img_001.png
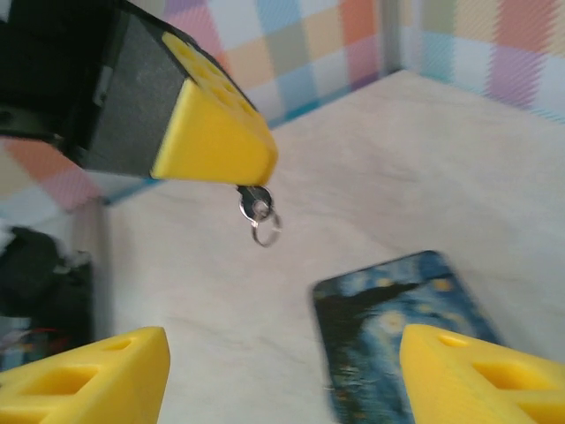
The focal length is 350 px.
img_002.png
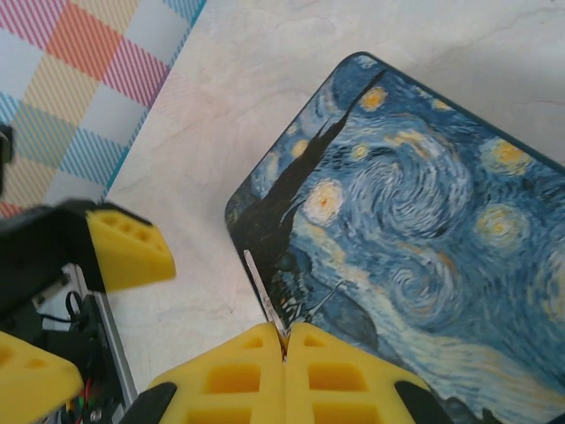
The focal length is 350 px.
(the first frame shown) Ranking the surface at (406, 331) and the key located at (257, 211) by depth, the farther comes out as the key located at (257, 211).
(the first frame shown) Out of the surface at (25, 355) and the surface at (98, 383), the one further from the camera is the surface at (25, 355).
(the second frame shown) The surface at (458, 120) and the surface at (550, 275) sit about 65 millimeters from each other.
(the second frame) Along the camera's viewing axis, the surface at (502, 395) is 100 millimeters out.
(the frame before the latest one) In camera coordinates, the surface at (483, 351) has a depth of 73 millimeters.
